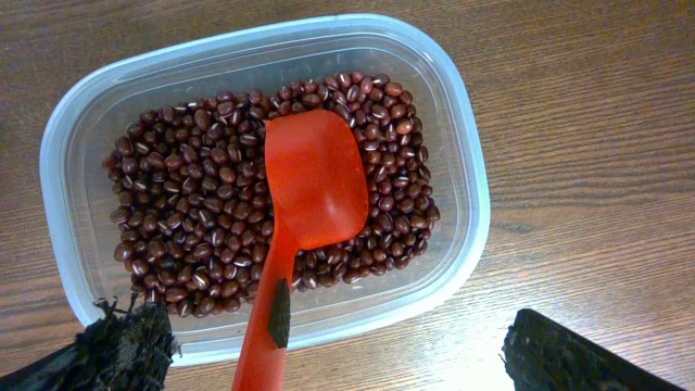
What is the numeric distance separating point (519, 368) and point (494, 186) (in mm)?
131

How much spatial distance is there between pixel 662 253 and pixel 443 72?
186 mm

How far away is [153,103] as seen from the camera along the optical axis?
14.6 centimetres

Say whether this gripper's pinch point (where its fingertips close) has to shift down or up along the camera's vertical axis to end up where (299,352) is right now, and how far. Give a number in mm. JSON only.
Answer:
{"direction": "down", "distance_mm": 56}

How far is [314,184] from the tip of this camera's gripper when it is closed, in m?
0.056

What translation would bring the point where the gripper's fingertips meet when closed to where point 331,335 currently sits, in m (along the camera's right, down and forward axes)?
(-0.004, 0.017, 0.035)

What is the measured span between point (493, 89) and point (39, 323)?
0.294m

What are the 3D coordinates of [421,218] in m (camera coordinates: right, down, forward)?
(0.034, 0.011, 0.155)

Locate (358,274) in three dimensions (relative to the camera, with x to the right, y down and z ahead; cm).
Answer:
(0.6, 3.5, 15.6)

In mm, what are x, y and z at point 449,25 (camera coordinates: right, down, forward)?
(62, -100, 207)

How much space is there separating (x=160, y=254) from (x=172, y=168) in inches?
1.43

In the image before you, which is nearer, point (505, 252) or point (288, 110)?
point (288, 110)

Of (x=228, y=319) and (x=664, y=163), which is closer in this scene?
(x=228, y=319)

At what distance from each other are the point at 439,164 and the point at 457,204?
0.020 m

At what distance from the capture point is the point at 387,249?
0.512ft

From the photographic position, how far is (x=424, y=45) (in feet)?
0.430

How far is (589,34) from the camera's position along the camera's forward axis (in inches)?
8.19

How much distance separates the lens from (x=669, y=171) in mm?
206

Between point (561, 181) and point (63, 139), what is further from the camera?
point (561, 181)

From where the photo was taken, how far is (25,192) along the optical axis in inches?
7.93

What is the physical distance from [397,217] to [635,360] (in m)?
0.177

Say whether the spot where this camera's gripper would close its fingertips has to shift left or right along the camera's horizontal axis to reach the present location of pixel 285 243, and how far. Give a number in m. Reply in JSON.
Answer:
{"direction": "left", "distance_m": 0.021}

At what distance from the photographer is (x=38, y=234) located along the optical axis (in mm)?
201

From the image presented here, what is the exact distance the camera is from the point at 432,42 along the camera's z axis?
131 millimetres

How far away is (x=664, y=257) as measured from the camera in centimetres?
20.5
